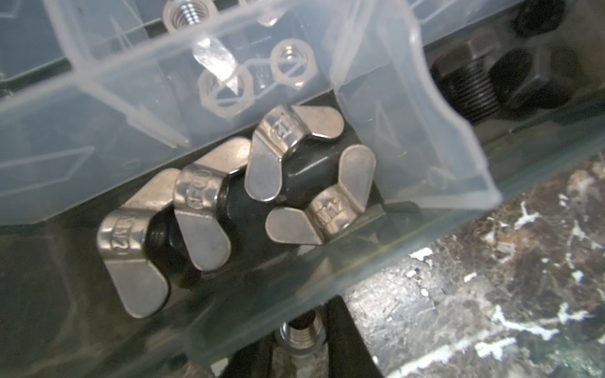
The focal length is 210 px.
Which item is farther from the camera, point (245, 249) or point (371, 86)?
point (245, 249)

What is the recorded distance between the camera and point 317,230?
87mm

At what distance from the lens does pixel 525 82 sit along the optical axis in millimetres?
90

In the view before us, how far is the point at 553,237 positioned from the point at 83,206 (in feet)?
0.742

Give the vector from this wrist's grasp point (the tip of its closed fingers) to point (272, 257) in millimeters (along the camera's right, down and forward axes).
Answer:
(-12, -21, 3)

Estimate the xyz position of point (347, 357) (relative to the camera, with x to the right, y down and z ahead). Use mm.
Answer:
(14, 46, 62)

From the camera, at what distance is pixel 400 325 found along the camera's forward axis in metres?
0.101

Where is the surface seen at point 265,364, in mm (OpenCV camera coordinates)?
(-10, 47, 61)

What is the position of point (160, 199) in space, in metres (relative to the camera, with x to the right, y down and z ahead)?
(-0.059, 0.005, 0.090)

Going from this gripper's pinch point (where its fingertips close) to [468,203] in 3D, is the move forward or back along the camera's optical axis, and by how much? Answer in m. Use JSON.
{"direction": "back", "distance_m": 0.043}

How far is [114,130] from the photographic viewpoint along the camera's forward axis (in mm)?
61

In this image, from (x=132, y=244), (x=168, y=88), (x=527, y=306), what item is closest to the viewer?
(x=168, y=88)

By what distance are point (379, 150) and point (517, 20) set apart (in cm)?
10.8

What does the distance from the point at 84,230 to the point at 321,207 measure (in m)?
0.107

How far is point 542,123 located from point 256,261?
160 millimetres

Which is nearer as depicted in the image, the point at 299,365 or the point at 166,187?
the point at 299,365

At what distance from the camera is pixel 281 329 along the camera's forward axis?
75 mm

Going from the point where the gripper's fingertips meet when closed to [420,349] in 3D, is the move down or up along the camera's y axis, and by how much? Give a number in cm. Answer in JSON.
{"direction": "down", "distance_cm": 2.1}

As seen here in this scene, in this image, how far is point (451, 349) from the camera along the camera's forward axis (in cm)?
10.2

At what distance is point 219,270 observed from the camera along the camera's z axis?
0.096m

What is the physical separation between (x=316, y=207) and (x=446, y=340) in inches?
3.51

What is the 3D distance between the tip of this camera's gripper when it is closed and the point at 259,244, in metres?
0.033

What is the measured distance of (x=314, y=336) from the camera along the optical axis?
0.071m

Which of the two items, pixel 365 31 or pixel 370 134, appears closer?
pixel 365 31

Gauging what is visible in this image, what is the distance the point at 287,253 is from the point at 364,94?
6.9 centimetres

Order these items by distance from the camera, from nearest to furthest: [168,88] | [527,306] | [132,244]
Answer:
1. [168,88]
2. [132,244]
3. [527,306]

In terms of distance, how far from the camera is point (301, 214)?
9.0 cm
